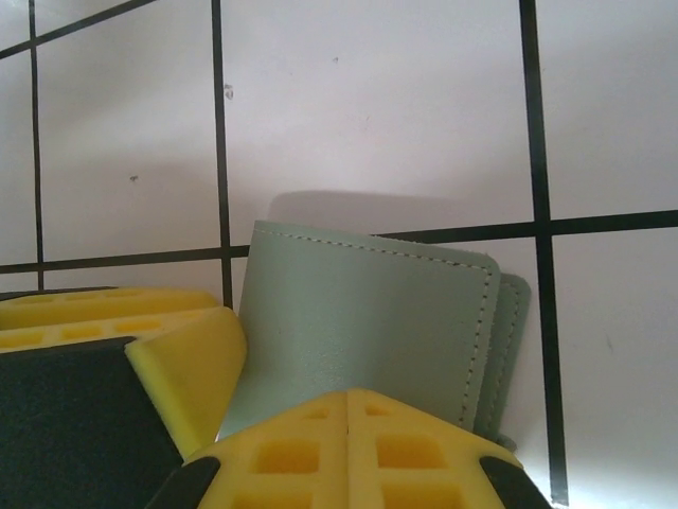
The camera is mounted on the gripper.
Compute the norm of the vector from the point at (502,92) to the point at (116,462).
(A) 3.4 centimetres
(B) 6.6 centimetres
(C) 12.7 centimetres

(C)

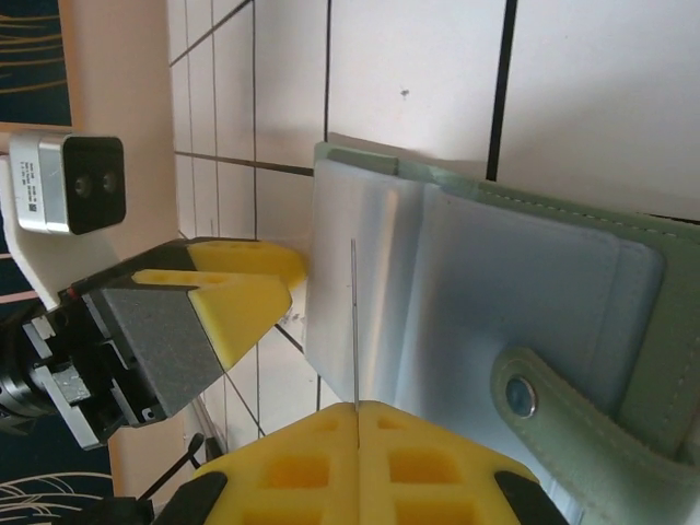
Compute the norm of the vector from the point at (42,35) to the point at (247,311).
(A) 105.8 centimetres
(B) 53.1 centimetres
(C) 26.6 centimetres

(B)

